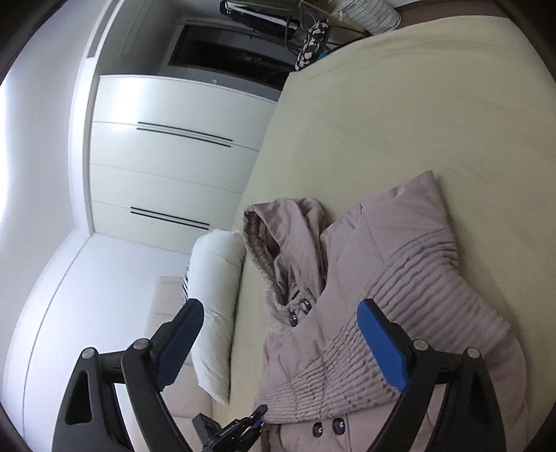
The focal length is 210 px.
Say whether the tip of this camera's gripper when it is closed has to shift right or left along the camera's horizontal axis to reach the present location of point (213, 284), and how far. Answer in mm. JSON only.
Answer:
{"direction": "left", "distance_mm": 281}

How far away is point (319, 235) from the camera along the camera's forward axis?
13.59 inches

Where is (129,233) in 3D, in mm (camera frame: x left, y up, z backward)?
(1785, 80, -2142)

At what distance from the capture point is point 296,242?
37.3 centimetres

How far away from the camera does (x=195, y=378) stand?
4.100 ft

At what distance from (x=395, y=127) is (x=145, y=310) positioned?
7.397ft

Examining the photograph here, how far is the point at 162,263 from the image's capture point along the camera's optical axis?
225.8 centimetres

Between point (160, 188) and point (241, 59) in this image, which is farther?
point (241, 59)

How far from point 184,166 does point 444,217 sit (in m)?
2.111

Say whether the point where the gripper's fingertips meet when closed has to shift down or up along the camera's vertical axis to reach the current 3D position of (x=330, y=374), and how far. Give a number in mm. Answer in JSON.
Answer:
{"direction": "down", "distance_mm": 126}

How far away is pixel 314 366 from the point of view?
0.249m

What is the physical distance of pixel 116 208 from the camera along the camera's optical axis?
1.919m

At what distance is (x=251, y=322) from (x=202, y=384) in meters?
0.507

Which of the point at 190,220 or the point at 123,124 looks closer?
the point at 123,124

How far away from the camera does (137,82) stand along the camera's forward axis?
4.034ft

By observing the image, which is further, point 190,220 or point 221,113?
point 190,220

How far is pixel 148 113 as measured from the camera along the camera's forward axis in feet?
4.750

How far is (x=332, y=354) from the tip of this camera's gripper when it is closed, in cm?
15.4

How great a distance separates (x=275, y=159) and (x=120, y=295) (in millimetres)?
2008

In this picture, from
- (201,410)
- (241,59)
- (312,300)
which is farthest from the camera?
(241,59)

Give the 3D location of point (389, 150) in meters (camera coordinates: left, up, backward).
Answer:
(-0.161, 0.130, -0.260)

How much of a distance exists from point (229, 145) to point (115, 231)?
5.704 ft

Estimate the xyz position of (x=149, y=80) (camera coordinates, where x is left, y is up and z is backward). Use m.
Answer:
(1.151, 1.444, -1.256)

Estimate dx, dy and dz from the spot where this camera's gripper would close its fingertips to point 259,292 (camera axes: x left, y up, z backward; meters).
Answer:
(0.065, -0.142, -0.589)

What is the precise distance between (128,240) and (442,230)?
2.846 meters

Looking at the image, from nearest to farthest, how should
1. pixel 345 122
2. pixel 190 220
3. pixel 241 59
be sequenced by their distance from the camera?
pixel 345 122, pixel 190 220, pixel 241 59

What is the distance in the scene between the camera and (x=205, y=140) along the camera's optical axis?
1738mm
